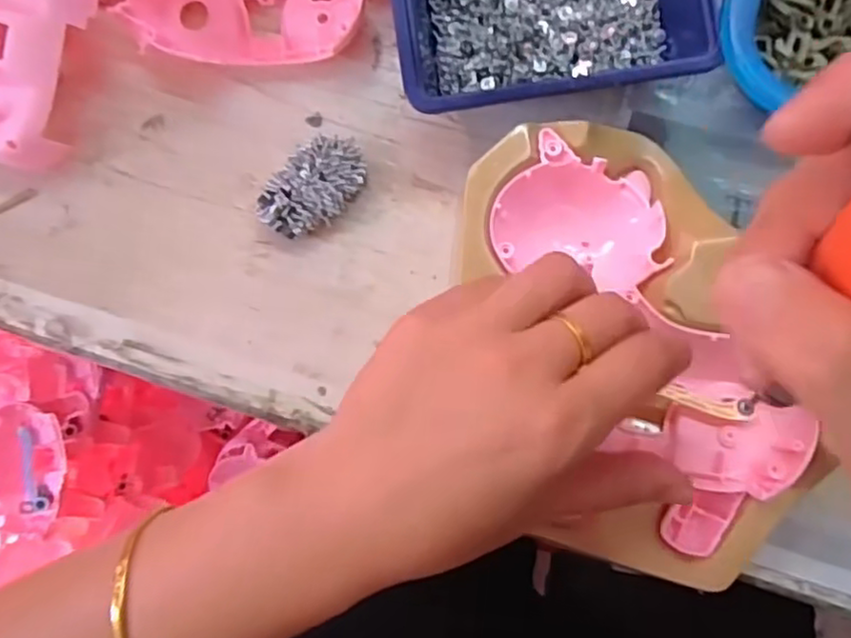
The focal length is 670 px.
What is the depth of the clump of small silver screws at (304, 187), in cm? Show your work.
Edges: (356, 144), (271, 230)
Physical span ≈ 5.9 cm
Apparent span = sqrt((356 - 271)^2 + (230 - 144)^2) = 121 px
Distance from the camera = focal length * physical span / apparent span = 670 * 5.9 / 121 = 32.7 cm
